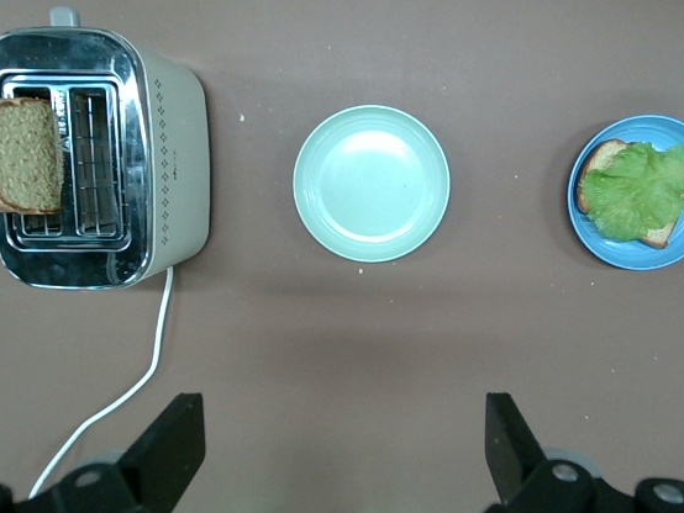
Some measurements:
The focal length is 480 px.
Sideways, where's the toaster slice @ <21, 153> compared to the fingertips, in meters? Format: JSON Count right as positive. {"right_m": -0.313}
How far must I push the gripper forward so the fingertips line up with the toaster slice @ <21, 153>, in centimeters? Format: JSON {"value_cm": 27.6}
